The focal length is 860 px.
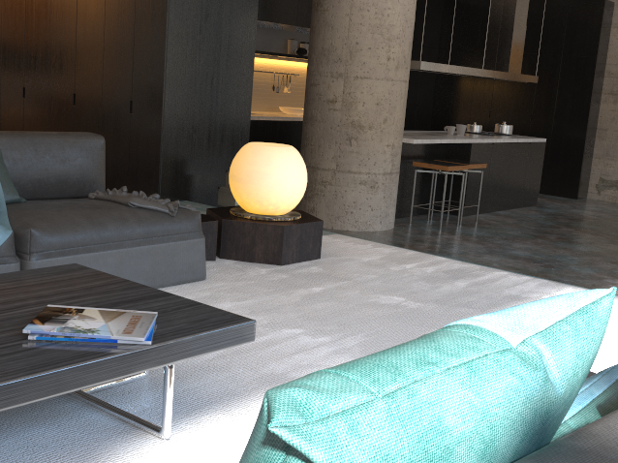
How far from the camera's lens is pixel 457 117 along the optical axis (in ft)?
47.5

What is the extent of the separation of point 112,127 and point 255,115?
4.64m

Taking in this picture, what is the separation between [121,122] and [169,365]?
15.8ft

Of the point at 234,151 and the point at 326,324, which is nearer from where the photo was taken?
the point at 326,324

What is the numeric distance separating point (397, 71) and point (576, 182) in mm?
5673

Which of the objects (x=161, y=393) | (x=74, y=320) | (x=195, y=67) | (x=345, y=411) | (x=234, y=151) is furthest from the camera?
(x=234, y=151)

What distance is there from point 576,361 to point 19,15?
754 cm

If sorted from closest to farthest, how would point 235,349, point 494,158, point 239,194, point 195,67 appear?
point 235,349
point 239,194
point 195,67
point 494,158

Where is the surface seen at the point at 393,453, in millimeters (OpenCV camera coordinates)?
(78, 203, 782)

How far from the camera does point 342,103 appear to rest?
8.64 metres

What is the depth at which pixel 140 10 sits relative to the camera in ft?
21.8

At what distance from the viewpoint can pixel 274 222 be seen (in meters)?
4.87

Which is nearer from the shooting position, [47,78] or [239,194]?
[239,194]

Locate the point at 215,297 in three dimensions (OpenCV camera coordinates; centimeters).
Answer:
(-44, 31, 404)

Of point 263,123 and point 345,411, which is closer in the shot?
point 345,411

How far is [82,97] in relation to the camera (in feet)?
23.6

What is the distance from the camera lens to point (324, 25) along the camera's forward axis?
28.4 ft

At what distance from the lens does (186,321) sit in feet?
8.39

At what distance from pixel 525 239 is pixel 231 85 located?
383 centimetres

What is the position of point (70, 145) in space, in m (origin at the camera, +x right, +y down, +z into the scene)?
(-1.18, -0.42, 4.27)

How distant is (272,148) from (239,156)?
202 mm

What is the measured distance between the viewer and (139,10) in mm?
6667

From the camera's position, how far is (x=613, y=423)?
3.38 feet
